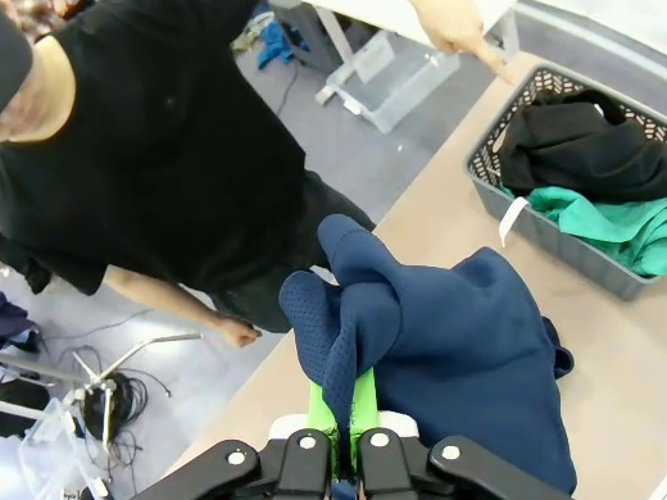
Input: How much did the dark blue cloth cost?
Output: Can't tell from the photo.
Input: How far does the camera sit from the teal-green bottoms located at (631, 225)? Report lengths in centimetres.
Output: 47.7
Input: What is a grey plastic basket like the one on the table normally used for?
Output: It is normally used for storing or carrying things.
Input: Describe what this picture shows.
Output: A gripper with green tips holds a dark blue cloth over a tan table, with a grey basket of fabric on it and a person in black standing beside it.
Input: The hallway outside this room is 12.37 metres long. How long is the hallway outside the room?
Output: The hallway is 12.37 metres long.
